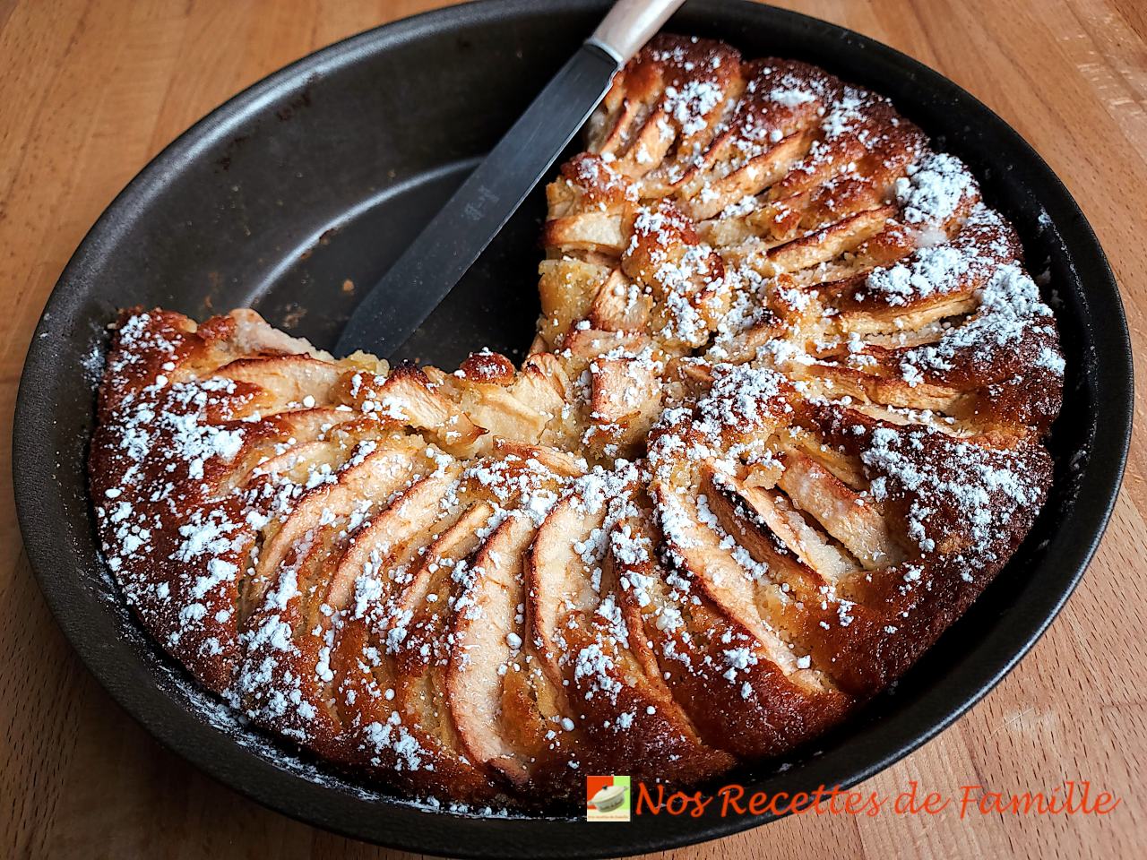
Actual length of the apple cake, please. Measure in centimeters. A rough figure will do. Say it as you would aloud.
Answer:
Twenty-three centimetres
